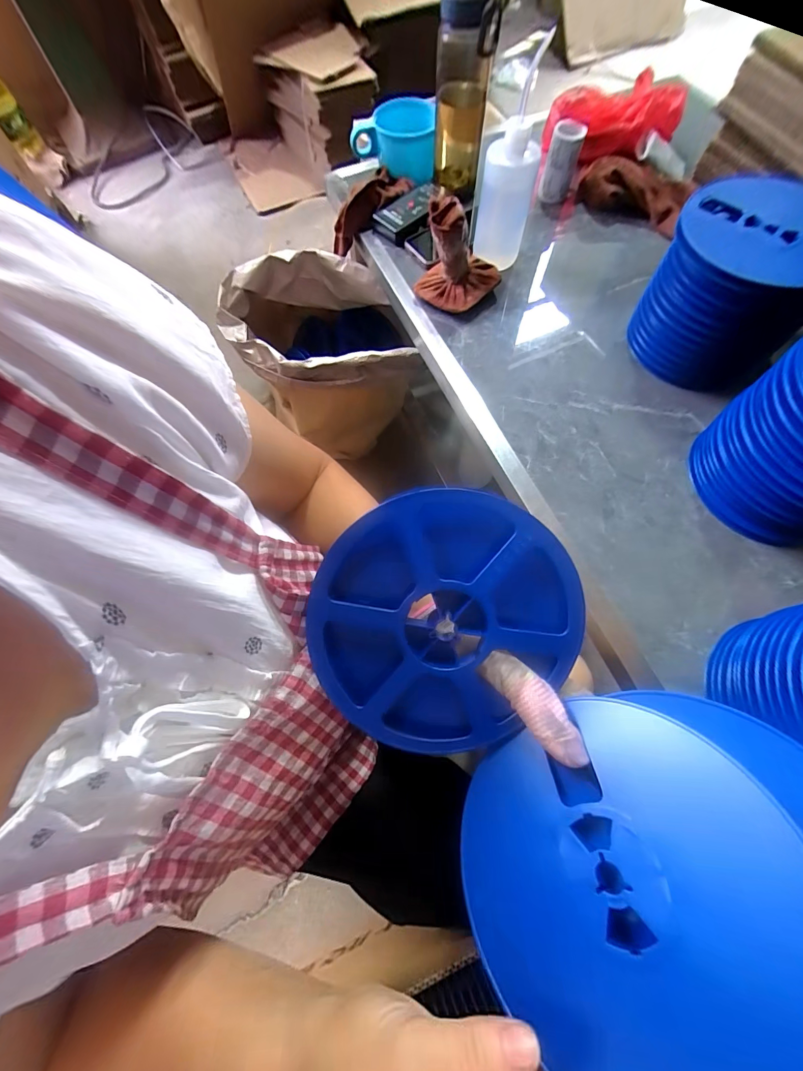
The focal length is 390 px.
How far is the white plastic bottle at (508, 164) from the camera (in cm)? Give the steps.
Edges: (544, 37), (508, 268)
Real size ≈ 32.7 cm
Size in pixels = √((544 − 508)² + (268 − 37)²) = 234 px
Distance from the camera = focal length × real size / size in pixels = 390 × 32.7 / 234 = 54.5 cm
